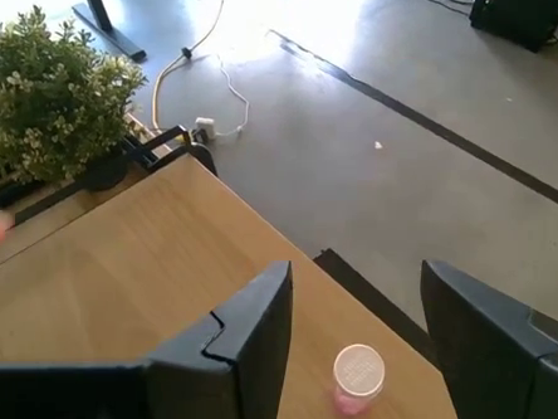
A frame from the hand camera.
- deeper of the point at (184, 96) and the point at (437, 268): point at (184, 96)
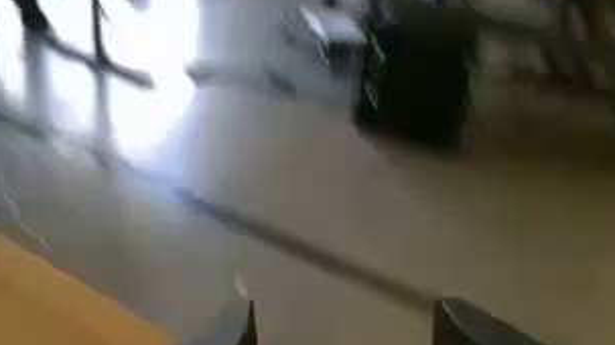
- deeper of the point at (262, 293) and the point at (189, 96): point at (189, 96)
